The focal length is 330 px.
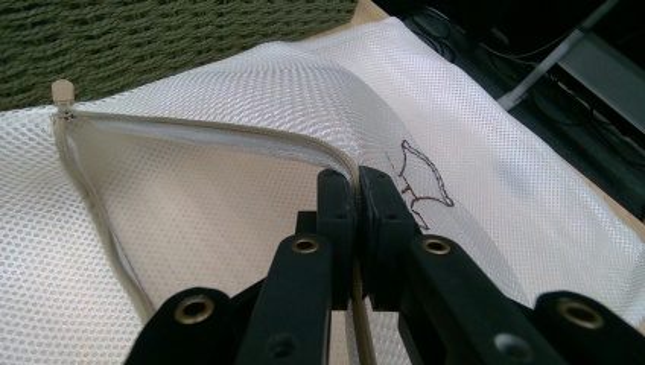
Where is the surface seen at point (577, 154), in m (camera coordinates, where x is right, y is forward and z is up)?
(1.167, 1.499, 0.128)

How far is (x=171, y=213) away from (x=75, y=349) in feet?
0.299

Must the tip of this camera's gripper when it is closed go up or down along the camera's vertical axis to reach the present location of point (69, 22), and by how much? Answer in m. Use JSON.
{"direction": "up", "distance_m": 0.101}

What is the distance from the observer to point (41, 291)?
0.626ft

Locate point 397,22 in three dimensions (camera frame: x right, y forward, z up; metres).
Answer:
(0.093, 0.404, 0.197)

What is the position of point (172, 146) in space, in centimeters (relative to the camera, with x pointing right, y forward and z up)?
(-11.4, 25.2, 2.7)

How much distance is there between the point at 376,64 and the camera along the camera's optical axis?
364 millimetres

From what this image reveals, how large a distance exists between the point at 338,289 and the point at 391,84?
1.025 feet

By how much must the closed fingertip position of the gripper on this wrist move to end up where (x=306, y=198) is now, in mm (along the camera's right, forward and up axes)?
(-21, 147, -6)

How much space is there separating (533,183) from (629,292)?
0.406 feet

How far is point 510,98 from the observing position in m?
1.474

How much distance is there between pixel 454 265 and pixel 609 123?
2061 mm

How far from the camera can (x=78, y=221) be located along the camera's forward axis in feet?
0.695

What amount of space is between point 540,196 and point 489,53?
163.8 cm

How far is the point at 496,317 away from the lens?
0.053 m

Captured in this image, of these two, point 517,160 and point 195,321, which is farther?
point 517,160

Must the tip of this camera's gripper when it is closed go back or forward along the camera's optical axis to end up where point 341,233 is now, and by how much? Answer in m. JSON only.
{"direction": "back", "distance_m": 0.031}

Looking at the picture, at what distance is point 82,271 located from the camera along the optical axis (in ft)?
0.657

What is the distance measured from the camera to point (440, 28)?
169.9cm

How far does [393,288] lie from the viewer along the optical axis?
0.081 metres

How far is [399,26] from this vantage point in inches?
15.75

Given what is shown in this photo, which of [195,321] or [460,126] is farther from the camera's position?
[460,126]

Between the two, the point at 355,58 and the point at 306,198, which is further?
the point at 355,58

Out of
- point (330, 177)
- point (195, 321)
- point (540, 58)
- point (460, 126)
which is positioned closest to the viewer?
point (195, 321)

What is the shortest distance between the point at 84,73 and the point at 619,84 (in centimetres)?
168.4

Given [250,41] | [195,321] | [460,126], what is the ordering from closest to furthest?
1. [195,321]
2. [250,41]
3. [460,126]

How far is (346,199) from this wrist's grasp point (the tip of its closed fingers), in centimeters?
2.2
